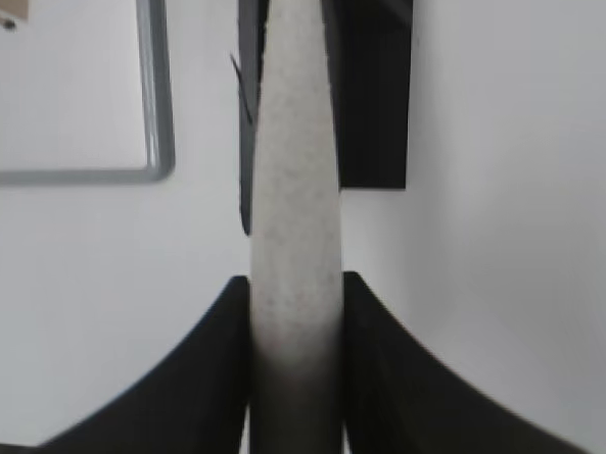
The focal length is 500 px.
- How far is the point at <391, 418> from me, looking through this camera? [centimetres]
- The depth is 6.7cm.
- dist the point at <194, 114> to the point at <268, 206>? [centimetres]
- Close to 16.4cm.
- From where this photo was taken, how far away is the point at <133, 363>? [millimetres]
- It's about 281mm away.
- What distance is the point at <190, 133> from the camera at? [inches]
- I'd estimate 9.8in.
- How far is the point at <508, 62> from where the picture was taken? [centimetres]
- Looks like 22.3cm.
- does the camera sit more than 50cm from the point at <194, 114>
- nope
